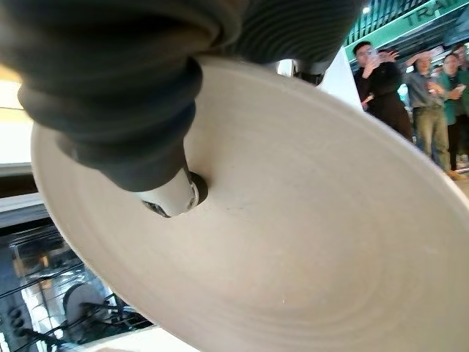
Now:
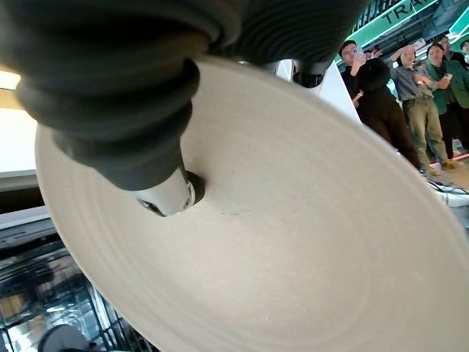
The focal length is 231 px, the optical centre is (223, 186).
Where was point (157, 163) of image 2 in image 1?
on the gripper
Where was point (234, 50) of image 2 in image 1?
on the gripper
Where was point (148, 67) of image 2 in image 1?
on the gripper
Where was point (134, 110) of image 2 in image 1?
on the gripper
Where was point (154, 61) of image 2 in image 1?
on the gripper
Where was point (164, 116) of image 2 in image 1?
on the gripper
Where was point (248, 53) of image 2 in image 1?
on the gripper
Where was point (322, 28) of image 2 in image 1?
on the gripper
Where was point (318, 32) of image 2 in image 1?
on the gripper
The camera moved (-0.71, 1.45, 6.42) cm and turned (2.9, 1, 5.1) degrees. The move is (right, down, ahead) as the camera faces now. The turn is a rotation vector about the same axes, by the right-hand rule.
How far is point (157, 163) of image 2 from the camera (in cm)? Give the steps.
In image 1: it moves with the camera, so can't triangulate
Depth by eye ~ 6.4 cm
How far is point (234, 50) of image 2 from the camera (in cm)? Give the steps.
In image 1: it moves with the camera, so can't triangulate
Depth by eye ~ 6.3 cm
